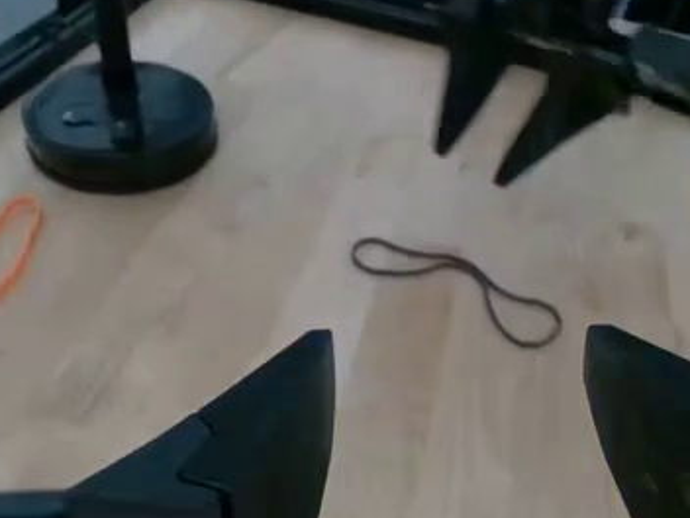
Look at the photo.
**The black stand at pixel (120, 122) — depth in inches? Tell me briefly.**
I'd say 16.6 inches.

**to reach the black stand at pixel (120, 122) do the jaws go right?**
No.

